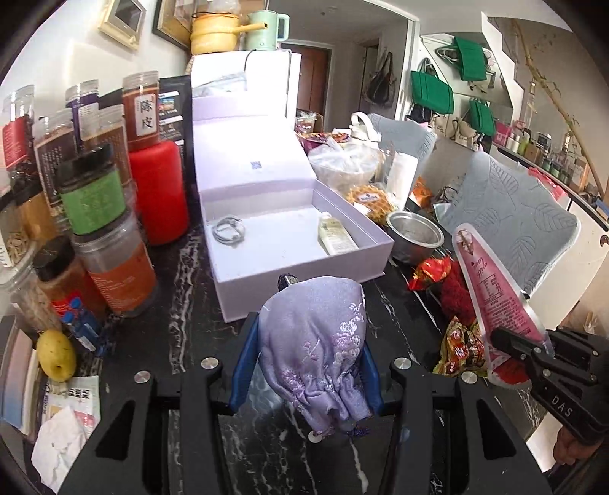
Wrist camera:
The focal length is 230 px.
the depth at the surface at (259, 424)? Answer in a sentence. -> From the look of it, the surface at (259, 424) is 15.6 cm from the camera.
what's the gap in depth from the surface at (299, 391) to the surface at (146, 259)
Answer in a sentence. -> Relative to the surface at (299, 391), the surface at (146, 259) is further back by 14.3 cm.
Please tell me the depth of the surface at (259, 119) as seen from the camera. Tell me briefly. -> The depth at the surface at (259, 119) is 46.3 cm.
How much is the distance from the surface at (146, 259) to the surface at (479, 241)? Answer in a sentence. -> As the crow flies, the surface at (146, 259) to the surface at (479, 241) is 33.7 cm.
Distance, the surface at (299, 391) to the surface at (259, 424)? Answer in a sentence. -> Going straight from the surface at (299, 391) to the surface at (259, 424) covers 12.0 cm.
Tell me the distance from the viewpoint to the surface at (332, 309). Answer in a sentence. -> Seen from the camera, the surface at (332, 309) lies at a depth of 9.7 cm.
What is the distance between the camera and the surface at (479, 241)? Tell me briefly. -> The surface at (479, 241) is at a depth of 15.9 cm.
